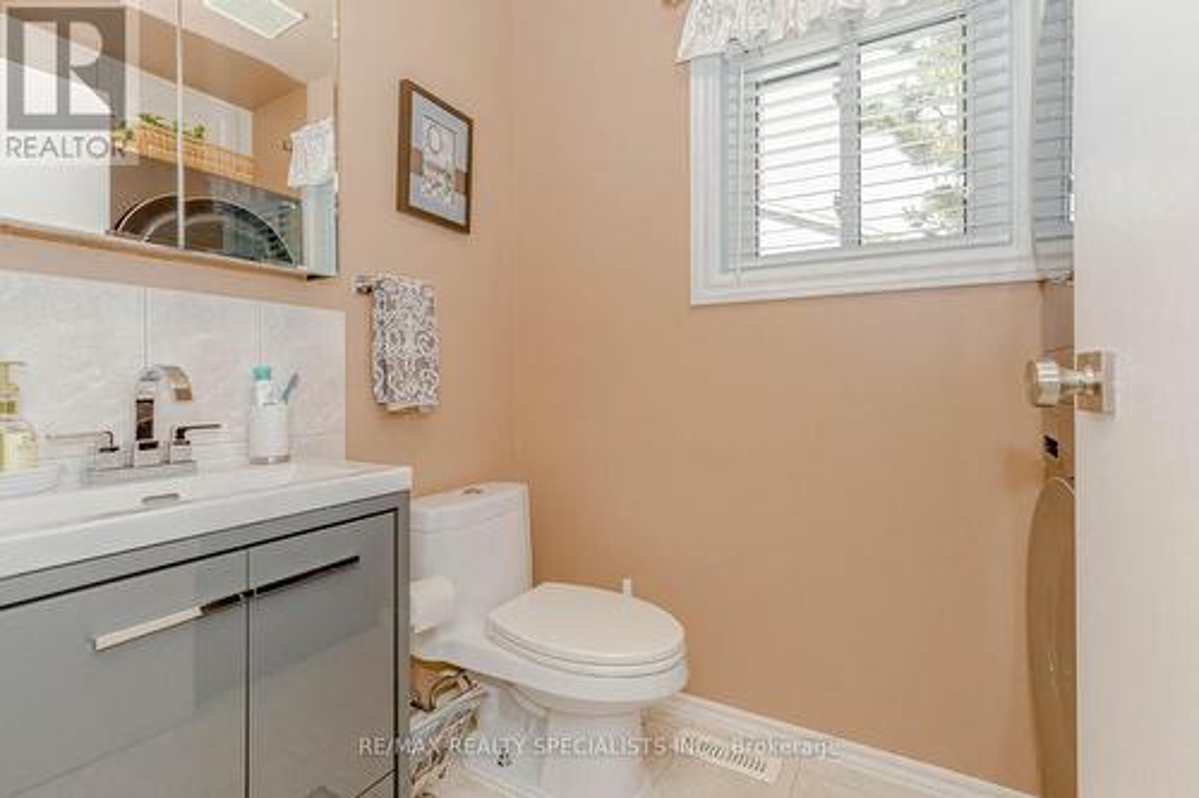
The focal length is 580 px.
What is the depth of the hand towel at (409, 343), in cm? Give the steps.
Opposite edges: (400, 275), (402, 411)
True span ≈ 36.8 cm
Span in the image = √((402 − 400)² + (411 − 275)²) = 136 px
Depth = focal length × true span / span in the image = 580 × 36.8 / 136 = 156.9 cm
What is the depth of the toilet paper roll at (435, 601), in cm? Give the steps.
Opposite edges: (432, 576), (432, 630)
True span ≈ 12.8 cm
Span in the image = 630 − 576 = 54 px
Depth = focal length × true span / span in the image = 580 × 12.8 / 54 = 137.5 cm
